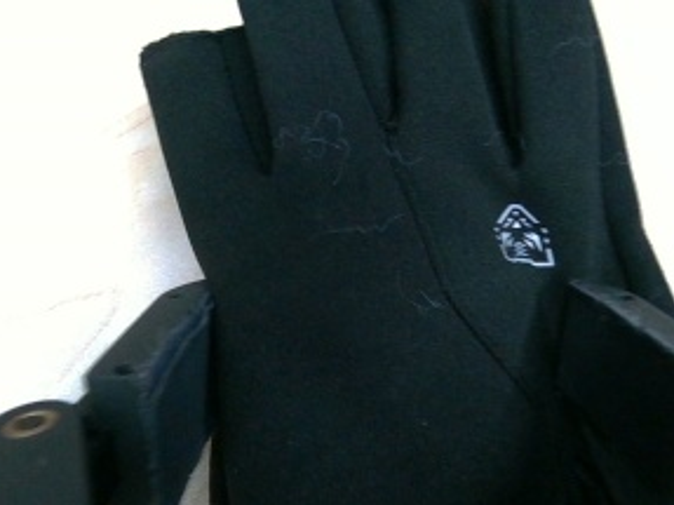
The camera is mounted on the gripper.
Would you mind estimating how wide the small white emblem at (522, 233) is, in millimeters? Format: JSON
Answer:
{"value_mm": 13}
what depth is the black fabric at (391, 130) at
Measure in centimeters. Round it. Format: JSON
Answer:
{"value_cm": 10}
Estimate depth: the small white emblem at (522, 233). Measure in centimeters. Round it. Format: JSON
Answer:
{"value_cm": 10}
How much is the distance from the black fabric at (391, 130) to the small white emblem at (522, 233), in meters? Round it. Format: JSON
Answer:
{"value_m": 0.03}
